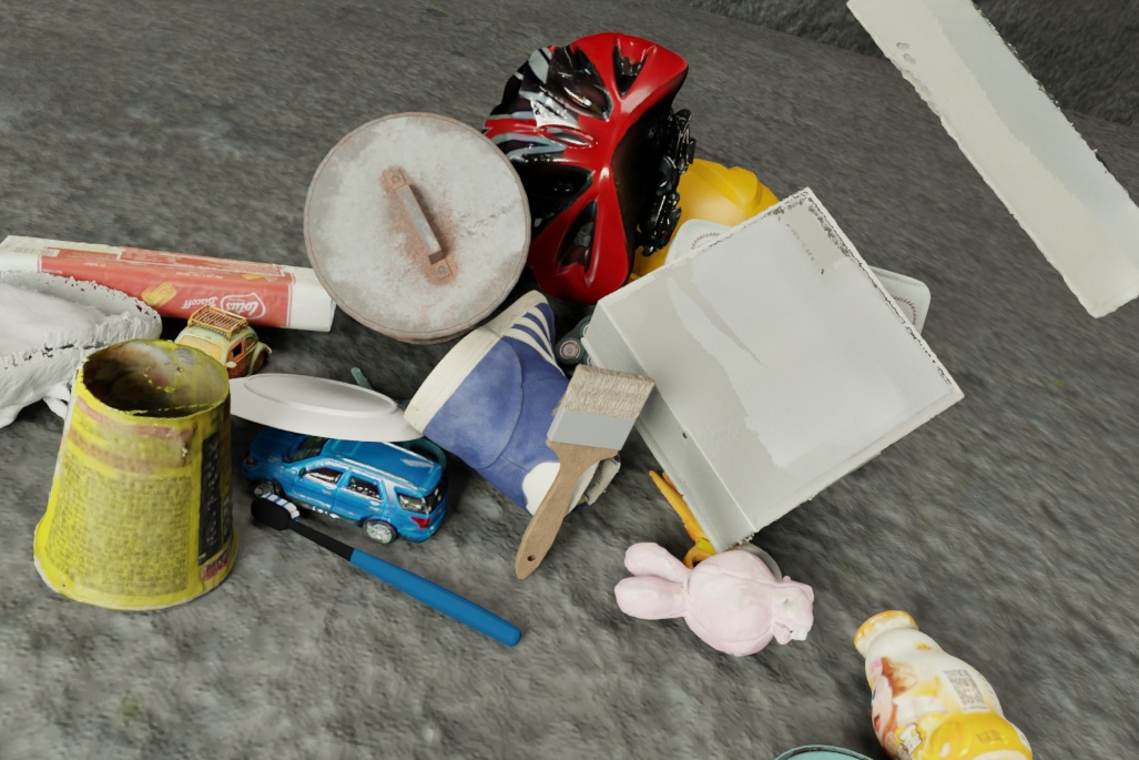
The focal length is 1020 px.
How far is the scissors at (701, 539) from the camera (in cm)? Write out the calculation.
Opposite edges: (648, 472), (783, 576)
Real size across the line of sight ≈ 11.0 cm
Apparent size = √((783 − 648)² + (576 − 472)²) = 170 px
Distance = focal length × real size ÷ apparent size = 1020 × 11.0 ÷ 170 = 66.0 cm
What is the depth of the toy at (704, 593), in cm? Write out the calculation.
Opposite edges: (624, 557), (810, 631)
Real size across the line of sight ≈ 11.3 cm
Apparent size = √((810 − 624)² + (631 − 557)²) = 200 px
Distance = focal length × real size ÷ apparent size = 1020 × 11.3 ÷ 200 = 57.6 cm
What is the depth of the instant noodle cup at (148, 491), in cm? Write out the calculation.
Opposite edges: (137, 338), (137, 609)
Real size across the line of sight ≈ 13.4 cm
Apparent size = 609 − 338 = 271 px
Distance = focal length × real size ÷ apparent size = 1020 × 13.4 ÷ 271 = 50.4 cm
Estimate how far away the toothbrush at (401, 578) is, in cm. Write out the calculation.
Opposite edges: (252, 501), (520, 635)
Real size across the line of sight ≈ 16.2 cm
Apparent size = √((520 − 252)² + (635 − 501)²) = 300 px
Distance = focal length × real size ÷ apparent size = 1020 × 16.2 ÷ 300 = 55.1 cm
